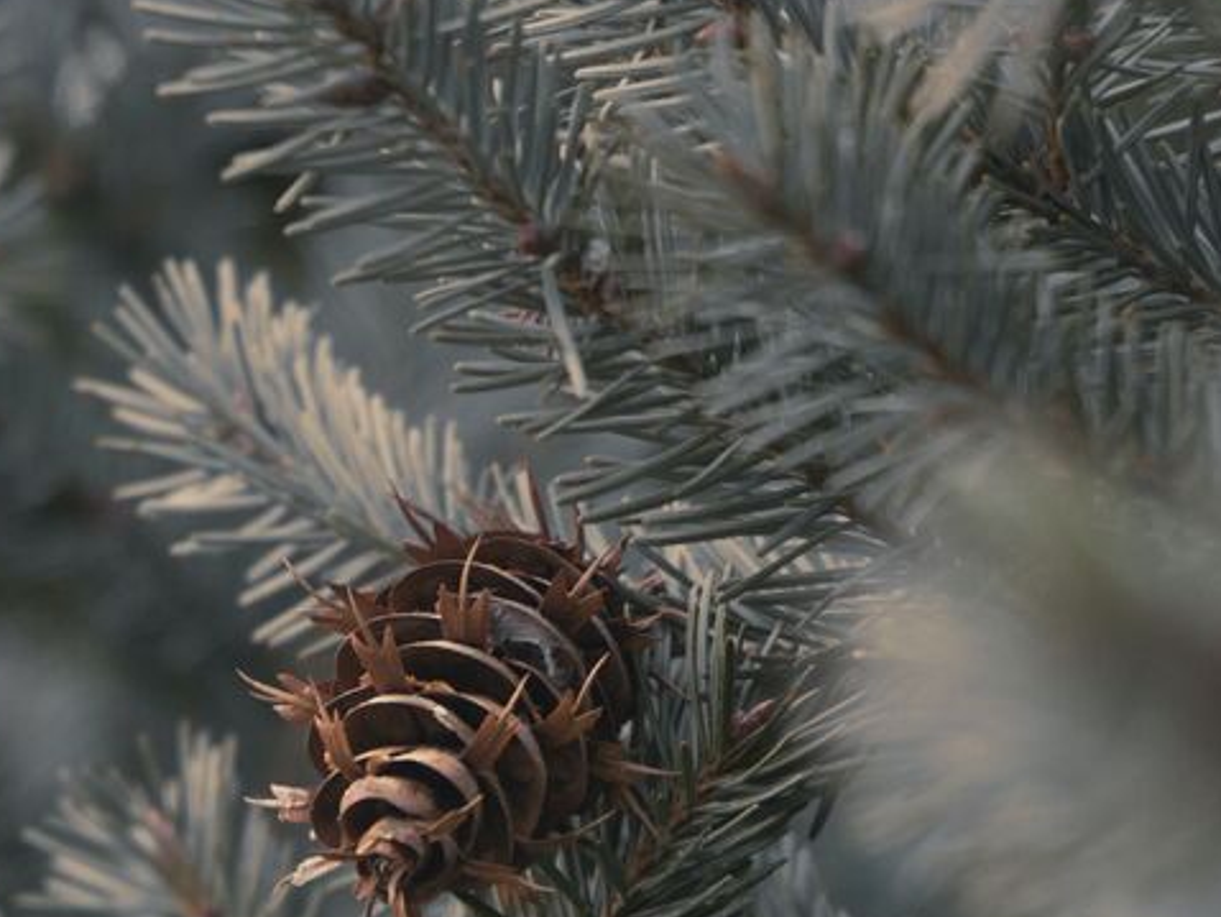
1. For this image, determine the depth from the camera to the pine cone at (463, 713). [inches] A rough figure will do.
17 inches, roughly.
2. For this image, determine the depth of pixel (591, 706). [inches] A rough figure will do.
17 inches, roughly.
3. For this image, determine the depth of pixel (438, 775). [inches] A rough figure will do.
16 inches, roughly.
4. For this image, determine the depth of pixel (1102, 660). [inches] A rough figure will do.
11 inches, roughly.
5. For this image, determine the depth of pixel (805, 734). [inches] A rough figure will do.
16 inches, roughly.
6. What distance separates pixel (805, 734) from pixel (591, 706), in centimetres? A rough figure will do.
Somewhere around 3 centimetres.
